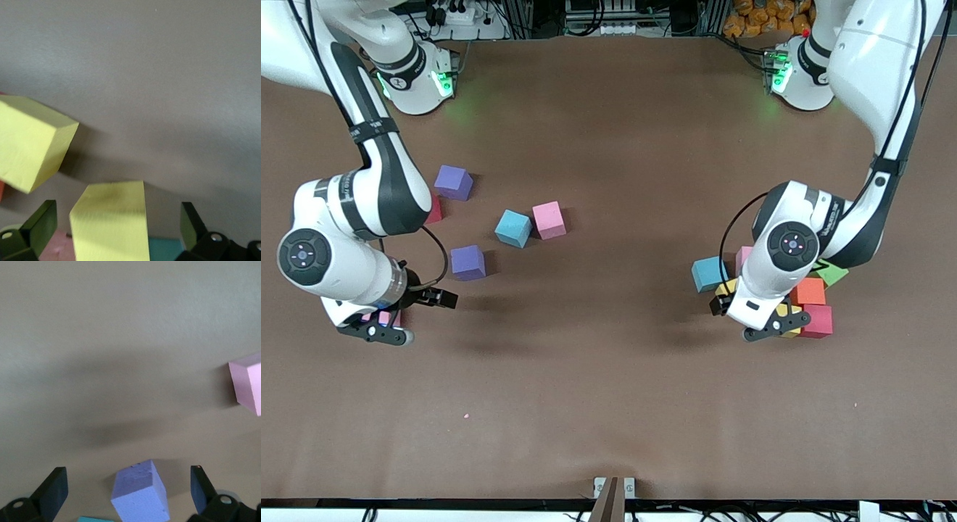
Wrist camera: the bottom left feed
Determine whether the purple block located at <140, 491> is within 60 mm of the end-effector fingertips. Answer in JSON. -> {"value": false}
